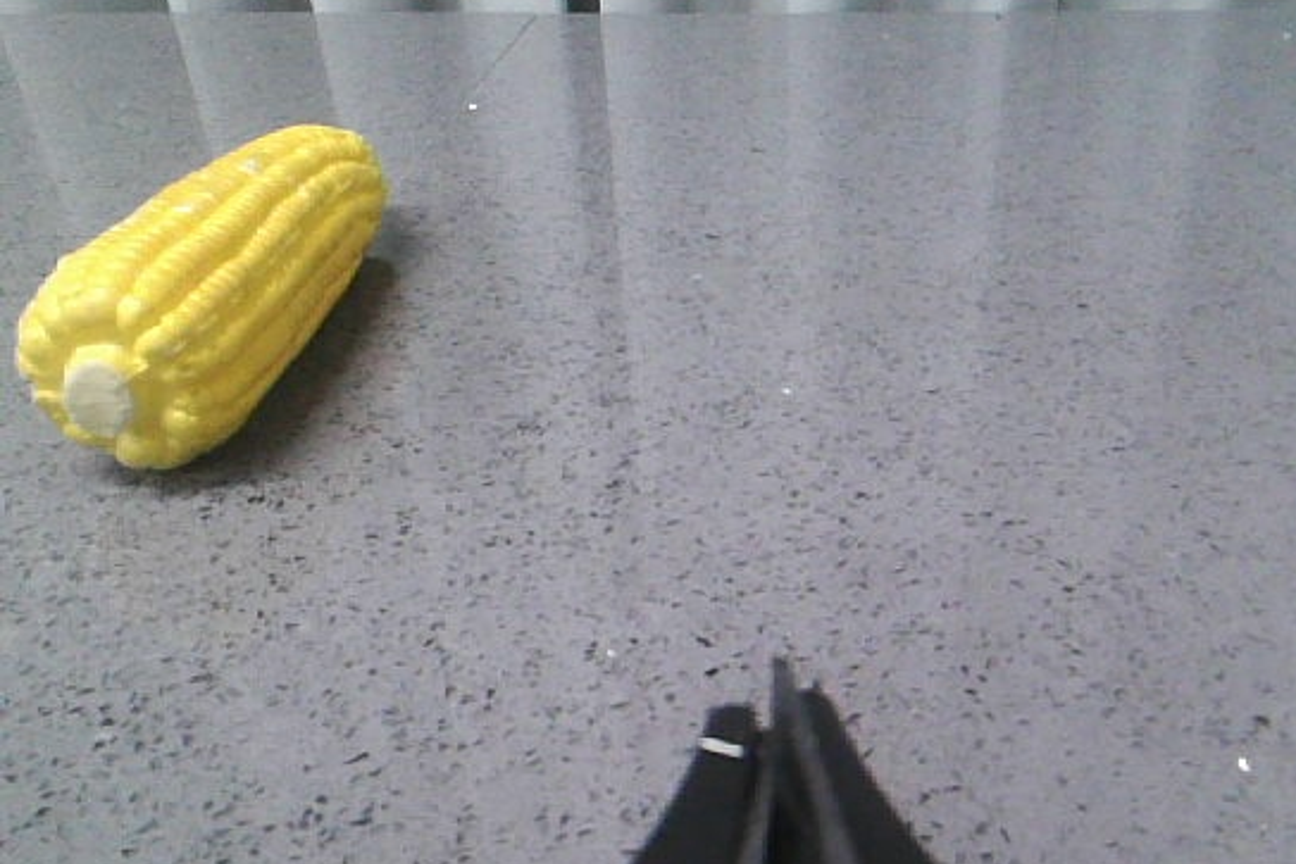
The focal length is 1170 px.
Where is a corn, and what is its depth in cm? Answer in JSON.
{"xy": [160, 329], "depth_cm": 24.9}
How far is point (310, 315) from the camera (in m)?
0.307
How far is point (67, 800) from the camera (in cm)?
19.3
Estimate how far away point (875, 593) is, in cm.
23.6
